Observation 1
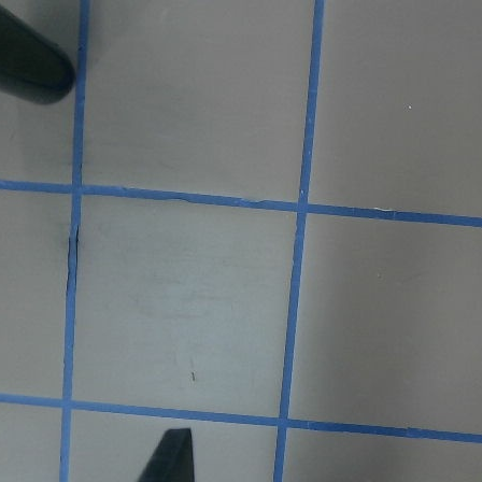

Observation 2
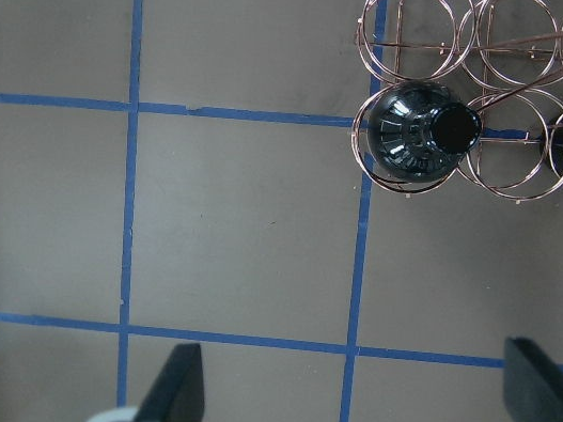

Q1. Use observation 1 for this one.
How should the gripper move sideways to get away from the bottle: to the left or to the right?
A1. Right.

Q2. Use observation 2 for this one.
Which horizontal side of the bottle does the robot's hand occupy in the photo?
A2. Left.

